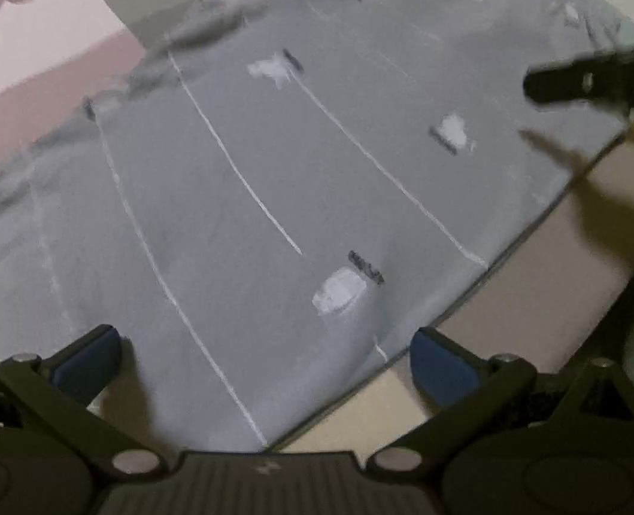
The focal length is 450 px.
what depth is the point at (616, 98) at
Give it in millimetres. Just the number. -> 142
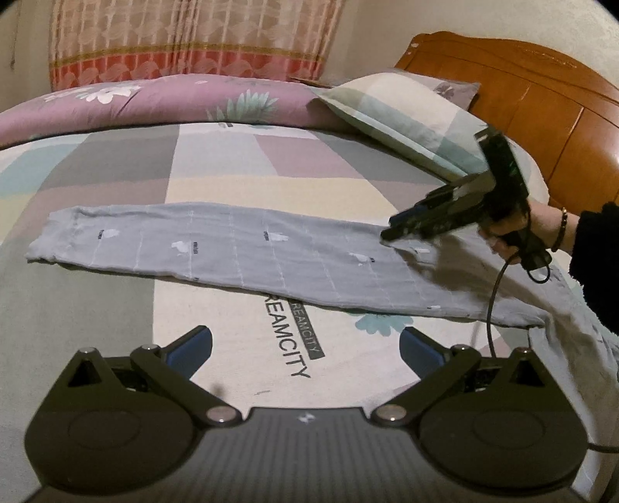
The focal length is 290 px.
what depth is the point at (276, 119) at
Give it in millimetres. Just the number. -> 689
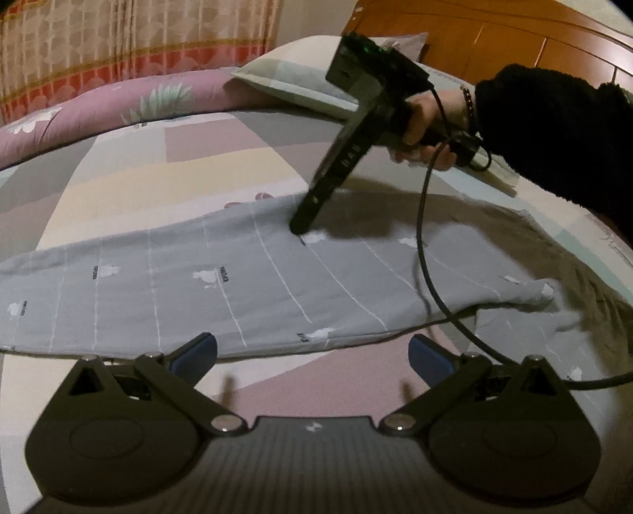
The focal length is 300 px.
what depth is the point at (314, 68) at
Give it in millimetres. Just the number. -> 564
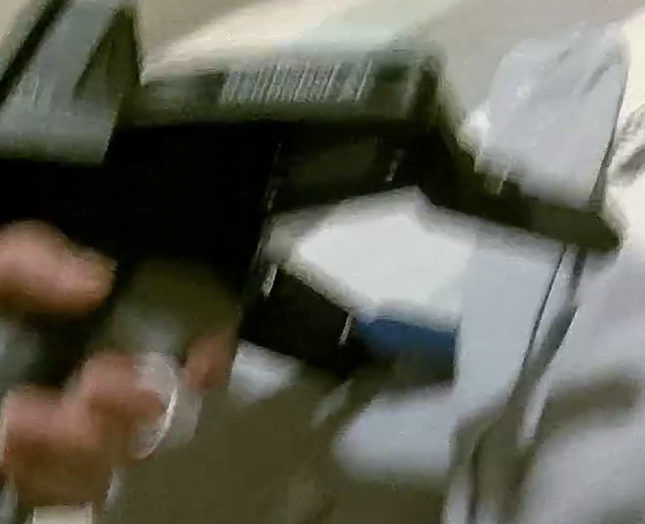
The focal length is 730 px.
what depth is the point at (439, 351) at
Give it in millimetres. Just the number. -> 277
